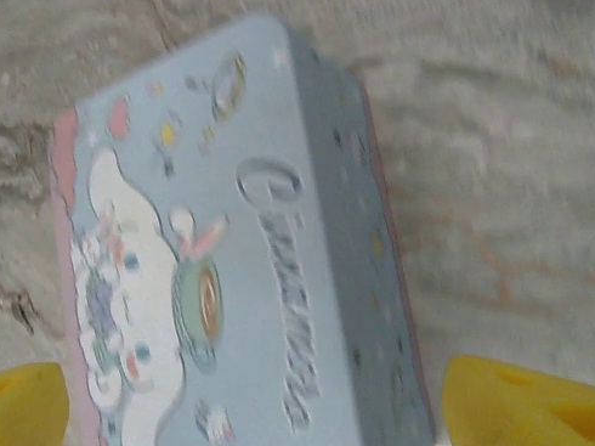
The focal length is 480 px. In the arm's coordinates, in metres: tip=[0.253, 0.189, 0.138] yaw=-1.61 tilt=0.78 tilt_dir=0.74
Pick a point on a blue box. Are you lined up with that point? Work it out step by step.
Blue box: at (241, 337)
Where the gripper would land if it went straight down: (361, 335)
Offset right in the picture ≈ -0.038 m
Offset up in the picture ≈ -0.002 m
Picture right, in the arm's axes = (cos(yaw), sin(yaw)) = (cos(-1.61), sin(-1.61)) = (-0.039, -0.999)
Picture up, in the arm's axes = (-sin(yaw), cos(yaw)) = (0.999, -0.039)
Move = offset right · picture right + offset up · picture up = -0.038 · (-0.039, -0.999) + (-0.002) · (0.999, -0.039) = (-0.001, 0.038) m
New position = tip + move = (0.253, 0.189) + (-0.001, 0.038) = (0.252, 0.227) m
Distance to move = √((-0.001)² + 0.038²) = 0.038 m
Lined up (within 0.02 m)? 0.038 ≥ 0.02, so no
